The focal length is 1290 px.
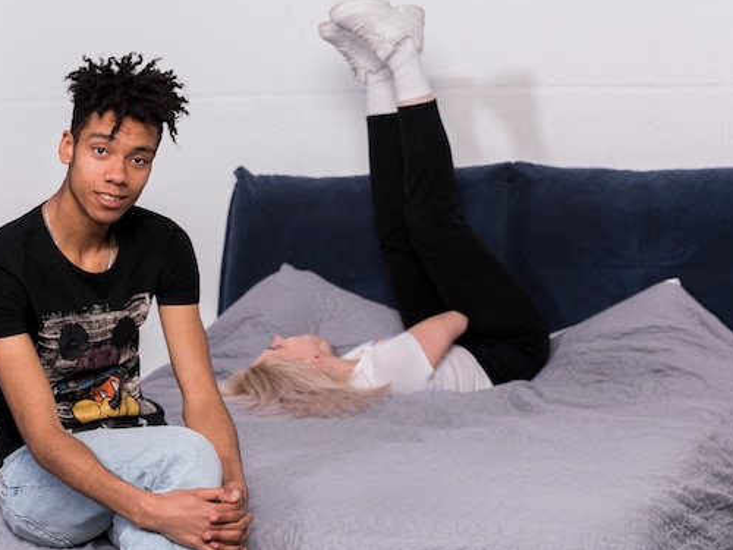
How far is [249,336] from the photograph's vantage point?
10.9 ft

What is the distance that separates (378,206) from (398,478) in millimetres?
1318

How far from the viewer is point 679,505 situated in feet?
6.87

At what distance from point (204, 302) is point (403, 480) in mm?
1965

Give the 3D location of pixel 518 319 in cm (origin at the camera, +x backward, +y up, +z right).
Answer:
(-314, -11, 37)

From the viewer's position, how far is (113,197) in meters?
1.99

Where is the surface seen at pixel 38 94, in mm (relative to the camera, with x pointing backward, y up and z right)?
(-4122, 581, -1055)

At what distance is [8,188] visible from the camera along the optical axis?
13.7 ft

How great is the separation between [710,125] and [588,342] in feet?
2.60

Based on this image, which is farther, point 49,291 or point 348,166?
point 348,166

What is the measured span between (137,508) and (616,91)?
7.27 ft

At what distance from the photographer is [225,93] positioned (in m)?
3.95

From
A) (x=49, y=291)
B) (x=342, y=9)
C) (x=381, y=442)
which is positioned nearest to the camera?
(x=49, y=291)

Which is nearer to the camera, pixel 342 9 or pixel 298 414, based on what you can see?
pixel 298 414

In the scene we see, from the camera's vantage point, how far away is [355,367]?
3.03 meters

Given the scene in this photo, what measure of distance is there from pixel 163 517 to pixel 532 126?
2.17 meters

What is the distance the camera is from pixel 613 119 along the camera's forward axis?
11.7 feet

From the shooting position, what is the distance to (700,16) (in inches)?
137

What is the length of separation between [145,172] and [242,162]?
6.33 ft

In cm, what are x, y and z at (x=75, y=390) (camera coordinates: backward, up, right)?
(-206, -19, -47)

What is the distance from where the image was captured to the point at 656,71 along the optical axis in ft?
11.6

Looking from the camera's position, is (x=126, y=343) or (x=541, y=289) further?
(x=541, y=289)

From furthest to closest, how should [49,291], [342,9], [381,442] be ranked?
[342,9], [381,442], [49,291]
